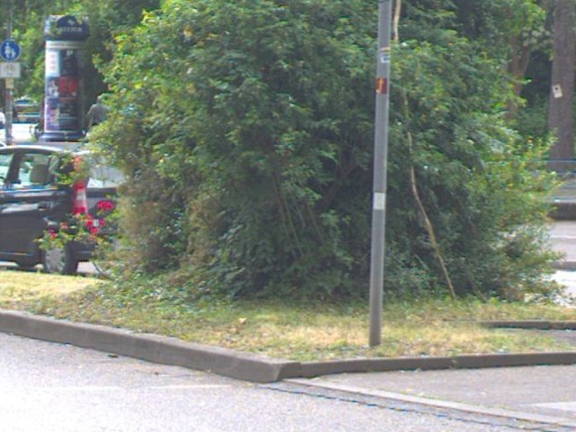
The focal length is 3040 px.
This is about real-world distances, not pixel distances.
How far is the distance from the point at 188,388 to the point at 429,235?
5206mm

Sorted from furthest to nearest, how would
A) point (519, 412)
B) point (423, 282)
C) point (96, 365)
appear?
point (423, 282), point (96, 365), point (519, 412)

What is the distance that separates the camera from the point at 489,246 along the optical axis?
77.9ft

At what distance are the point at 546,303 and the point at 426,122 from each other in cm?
257

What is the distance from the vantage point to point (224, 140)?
22184mm

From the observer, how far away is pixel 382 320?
21393 mm

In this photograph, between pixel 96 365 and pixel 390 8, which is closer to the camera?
pixel 96 365

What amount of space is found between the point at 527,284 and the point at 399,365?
5.52 metres

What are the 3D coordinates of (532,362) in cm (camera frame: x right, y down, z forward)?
(151, 90, 1882)

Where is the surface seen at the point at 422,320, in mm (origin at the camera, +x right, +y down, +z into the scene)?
(934, 730, 21266)

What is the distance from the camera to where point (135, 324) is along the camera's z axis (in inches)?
856

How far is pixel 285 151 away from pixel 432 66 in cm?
124

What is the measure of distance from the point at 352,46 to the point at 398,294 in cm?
368

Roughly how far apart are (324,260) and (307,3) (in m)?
1.91

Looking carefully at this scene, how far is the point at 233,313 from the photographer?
2179 cm

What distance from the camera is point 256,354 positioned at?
63.1ft

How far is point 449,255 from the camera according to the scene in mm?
23629

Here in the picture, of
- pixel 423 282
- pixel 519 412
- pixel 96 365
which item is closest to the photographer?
pixel 519 412

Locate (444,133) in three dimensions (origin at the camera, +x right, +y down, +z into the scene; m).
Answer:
(1.19, -0.63, 23.18)

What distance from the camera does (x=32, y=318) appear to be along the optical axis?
2352 cm

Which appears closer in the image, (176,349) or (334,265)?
(176,349)

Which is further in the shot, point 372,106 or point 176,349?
point 372,106

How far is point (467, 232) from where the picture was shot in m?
23.6
